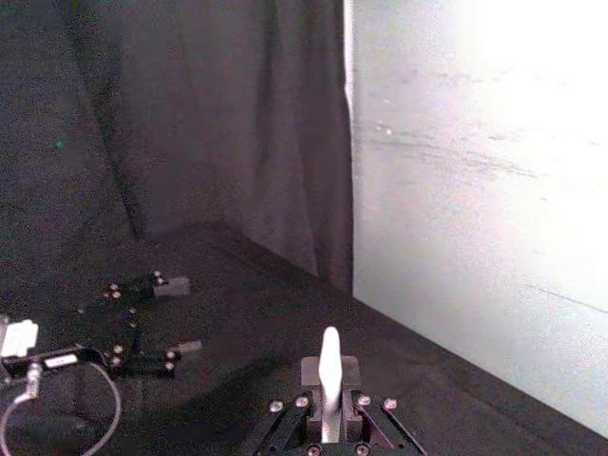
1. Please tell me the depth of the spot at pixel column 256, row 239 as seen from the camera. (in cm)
Close to 90.7 cm.
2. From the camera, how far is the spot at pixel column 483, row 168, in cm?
64.7 cm.
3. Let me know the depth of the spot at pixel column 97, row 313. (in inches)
I'd say 13.4 in.
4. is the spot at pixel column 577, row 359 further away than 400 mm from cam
Yes.
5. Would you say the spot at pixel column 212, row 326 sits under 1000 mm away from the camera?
Yes.
